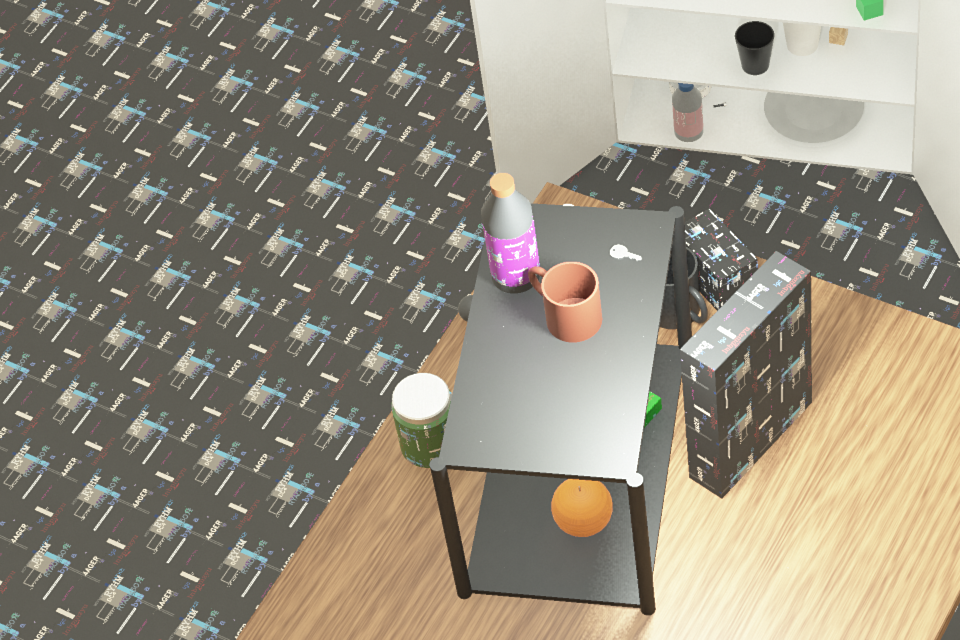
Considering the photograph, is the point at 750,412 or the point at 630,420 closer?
the point at 630,420

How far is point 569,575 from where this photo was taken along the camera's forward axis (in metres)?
3.437

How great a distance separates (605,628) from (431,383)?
414 millimetres

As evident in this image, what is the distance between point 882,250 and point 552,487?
1.575 metres

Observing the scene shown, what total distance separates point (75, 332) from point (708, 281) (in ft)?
5.687

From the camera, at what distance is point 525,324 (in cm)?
332.5

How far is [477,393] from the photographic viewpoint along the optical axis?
10.717 ft

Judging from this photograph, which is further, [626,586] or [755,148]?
[755,148]

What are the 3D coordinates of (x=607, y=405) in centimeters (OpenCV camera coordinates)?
(16.0, 10.7, 323.4)

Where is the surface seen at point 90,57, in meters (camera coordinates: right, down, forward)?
(-0.823, -0.554, 5.441)

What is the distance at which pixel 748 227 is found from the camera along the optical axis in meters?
4.974

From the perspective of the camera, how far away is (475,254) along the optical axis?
197.05 inches

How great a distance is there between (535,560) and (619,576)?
4.58 inches

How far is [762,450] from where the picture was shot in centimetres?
352.2

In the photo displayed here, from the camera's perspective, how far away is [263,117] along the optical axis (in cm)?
528.4

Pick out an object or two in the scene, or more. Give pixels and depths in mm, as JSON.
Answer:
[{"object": "box", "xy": [748, 374], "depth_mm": 3353}, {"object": "jar", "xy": [421, 416], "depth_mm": 3486}]

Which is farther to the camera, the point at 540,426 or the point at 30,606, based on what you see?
the point at 30,606

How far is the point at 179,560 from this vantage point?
4645 millimetres
